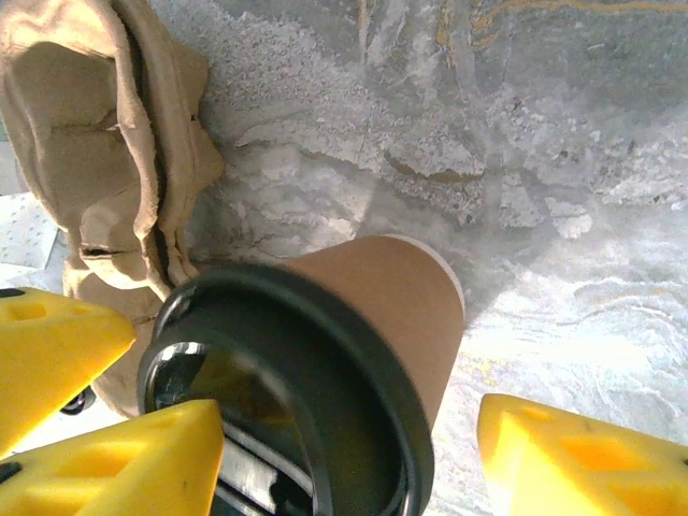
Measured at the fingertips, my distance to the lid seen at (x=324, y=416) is 0.012 metres.
